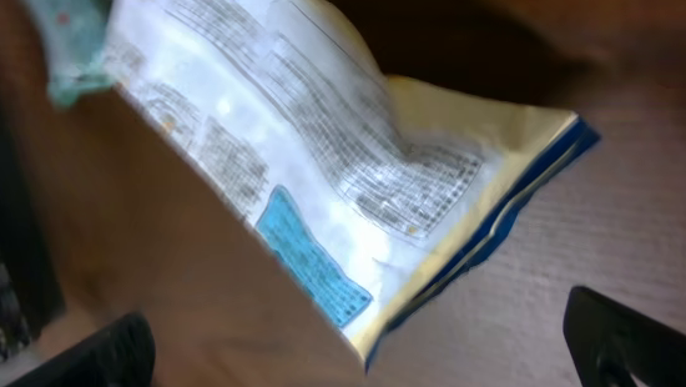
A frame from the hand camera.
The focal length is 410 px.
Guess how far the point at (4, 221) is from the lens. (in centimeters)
45.4 centimeters

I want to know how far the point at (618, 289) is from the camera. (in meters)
0.148 meters

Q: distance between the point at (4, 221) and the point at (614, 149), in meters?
0.572 meters

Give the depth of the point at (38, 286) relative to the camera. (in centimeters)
50.0 centimeters

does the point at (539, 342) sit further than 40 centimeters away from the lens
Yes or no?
No

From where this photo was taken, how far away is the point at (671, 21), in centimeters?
11.6 centimeters

